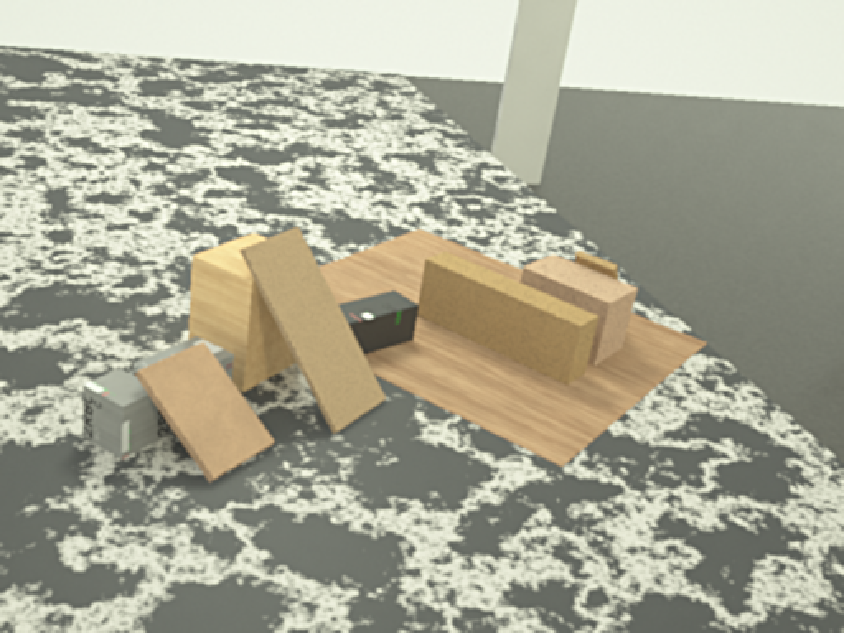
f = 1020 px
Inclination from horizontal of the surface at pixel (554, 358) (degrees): 90 degrees
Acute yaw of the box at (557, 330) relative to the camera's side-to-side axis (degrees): 37 degrees
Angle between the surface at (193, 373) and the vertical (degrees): 55 degrees
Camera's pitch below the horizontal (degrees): 26 degrees
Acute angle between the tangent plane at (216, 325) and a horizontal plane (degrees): 90 degrees
